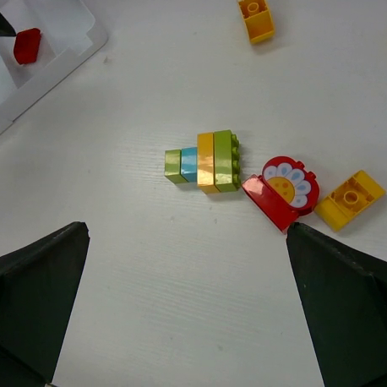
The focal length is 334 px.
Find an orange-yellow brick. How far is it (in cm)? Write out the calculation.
Pixel: (256, 17)
Endpoints: (244, 22), (270, 13)
Size in the image = √((270 − 244)² + (22 − 13)²) = 28 px
True size ≈ 3.2 cm
Depth = focal length × true size / size in the image = 334 × 3.2 / 28 = 38.2 cm
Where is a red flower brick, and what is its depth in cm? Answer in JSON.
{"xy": [283, 190], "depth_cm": 33.1}
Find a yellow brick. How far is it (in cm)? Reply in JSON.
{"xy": [350, 200], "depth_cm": 32.5}
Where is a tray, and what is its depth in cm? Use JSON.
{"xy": [18, 102], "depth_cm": 50.7}
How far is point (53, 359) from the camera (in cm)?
11.4
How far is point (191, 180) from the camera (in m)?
0.388
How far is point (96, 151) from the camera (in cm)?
46.1
